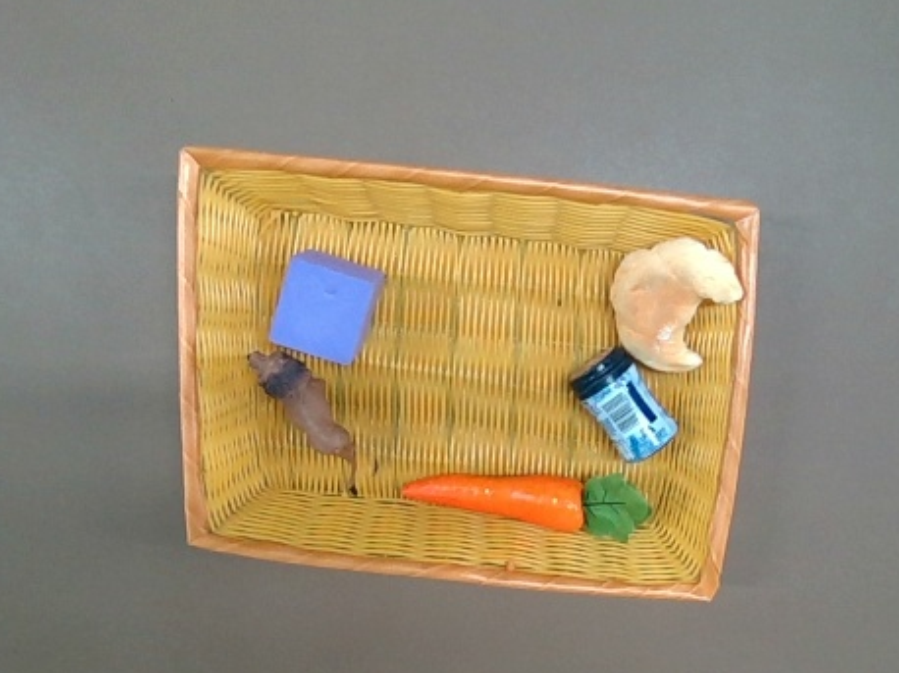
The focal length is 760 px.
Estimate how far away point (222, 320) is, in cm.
54.3
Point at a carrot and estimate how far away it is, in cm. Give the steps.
Pixel: (546, 501)
Edges: (431, 477), (583, 508)
Size in pixels = sqrt((583 - 431)**2 + (508 - 477)**2) = 155 px
Physical size ~ 11.9 cm
Distance from the camera = focal length * physical size / size in pixels = 760 * 11.9 / 155 = 58.3 cm
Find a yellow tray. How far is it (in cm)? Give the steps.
Pixel: (499, 261)
Edges: (181, 349), (744, 404)
Size in pixels = sqrt((744 - 181)**2 + (404 - 349)**2) = 566 px
Physical size ~ 39.2 cm
Distance from the camera = focal length * physical size / size in pixels = 760 * 39.2 / 566 = 52.6 cm
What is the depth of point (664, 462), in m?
0.572
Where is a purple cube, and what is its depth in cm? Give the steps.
Pixel: (328, 295)
Edges: (311, 353), (340, 259)
Size in pixels = sqrt((340 - 311)**2 + (353 - 259)**2) = 98 px
Physical size ~ 6.8 cm
Distance from the camera = focal length * physical size / size in pixels = 760 * 6.8 / 98 = 52.7 cm
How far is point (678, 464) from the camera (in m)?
0.568
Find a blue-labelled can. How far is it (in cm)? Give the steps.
Pixel: (609, 383)
Edges: (593, 359), (656, 452)
Size in pixels = sqrt((656 - 593)**2 + (452 - 359)**2) = 112 px
Physical size ~ 8.0 cm
Distance from the camera = focal length * physical size / size in pixels = 760 * 8.0 / 112 = 54.3 cm
